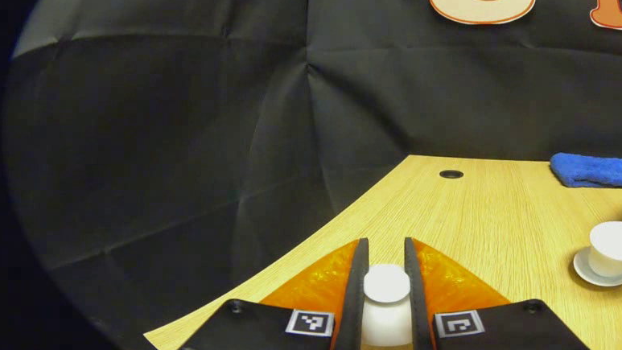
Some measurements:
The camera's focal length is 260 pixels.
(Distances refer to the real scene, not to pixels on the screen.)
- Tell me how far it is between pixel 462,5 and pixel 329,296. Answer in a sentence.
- A string stretched from pixel 462,5 to pixel 329,296 would measure 0.686 metres.
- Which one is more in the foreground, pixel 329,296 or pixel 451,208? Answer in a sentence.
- Weighing pixel 329,296 against pixel 451,208 for camera distance, the nearer is pixel 329,296.
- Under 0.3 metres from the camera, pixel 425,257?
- yep
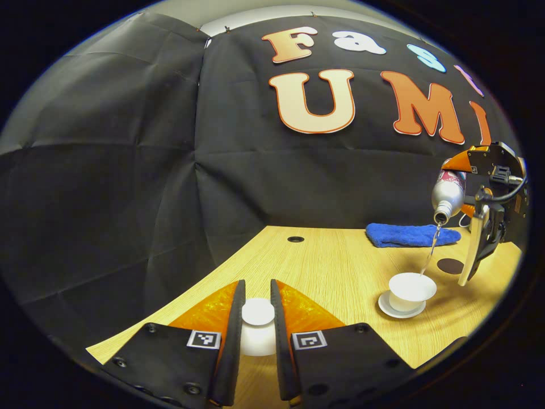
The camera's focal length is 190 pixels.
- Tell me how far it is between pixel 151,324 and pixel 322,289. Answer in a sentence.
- A string stretched from pixel 151,324 to pixel 322,289 would measure 0.323 metres.
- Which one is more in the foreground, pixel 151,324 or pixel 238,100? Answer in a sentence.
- Weighing pixel 151,324 against pixel 238,100 for camera distance, the nearer is pixel 151,324.
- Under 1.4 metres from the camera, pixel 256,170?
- yep
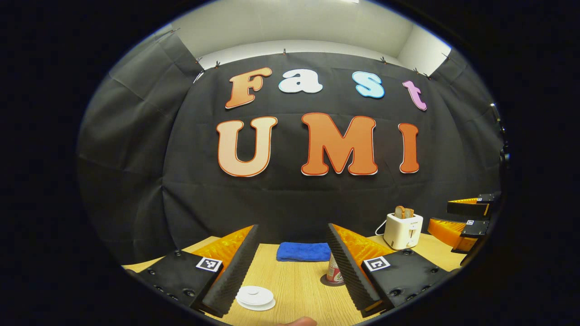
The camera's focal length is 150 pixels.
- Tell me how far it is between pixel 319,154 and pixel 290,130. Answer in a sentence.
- A string stretched from pixel 319,154 to pixel 290,130 would measure 0.180 metres.
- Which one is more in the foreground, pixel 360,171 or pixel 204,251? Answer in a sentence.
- Weighing pixel 360,171 against pixel 204,251 for camera distance, the nearer is pixel 204,251.
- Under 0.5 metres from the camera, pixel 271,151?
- nope
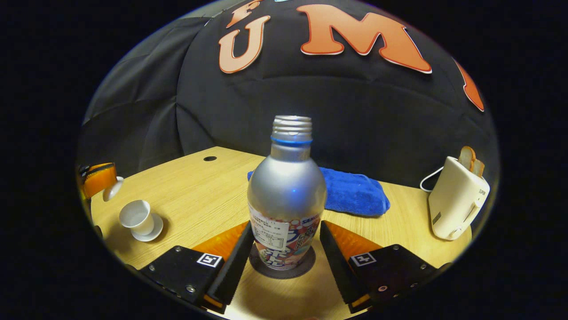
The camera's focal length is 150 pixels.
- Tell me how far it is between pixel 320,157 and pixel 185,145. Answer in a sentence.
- A string stretched from pixel 320,157 to pixel 185,145 would measure 0.755 metres.
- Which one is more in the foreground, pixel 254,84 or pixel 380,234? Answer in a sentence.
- Weighing pixel 254,84 against pixel 380,234 for camera distance, the nearer is pixel 380,234.
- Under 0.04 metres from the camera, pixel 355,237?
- nope
